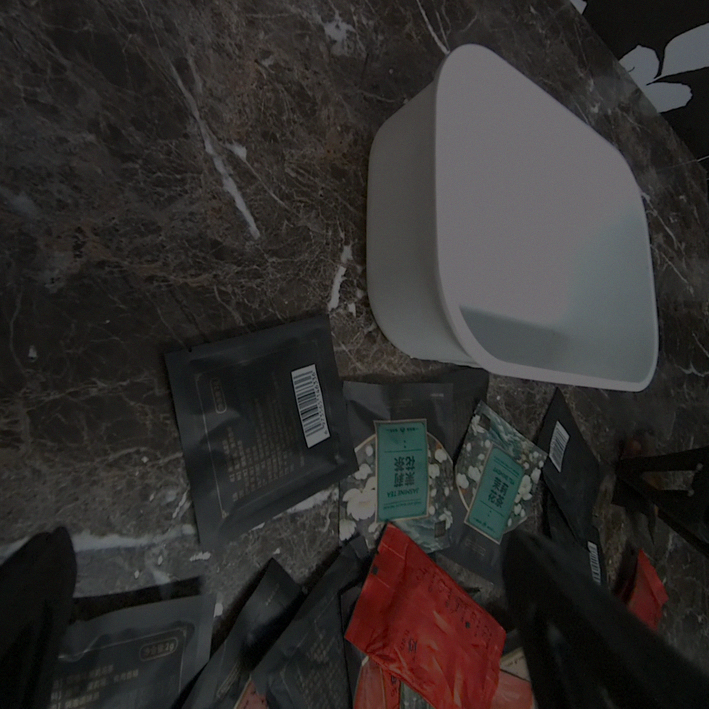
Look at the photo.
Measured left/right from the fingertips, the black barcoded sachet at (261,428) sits 18 mm to the left.
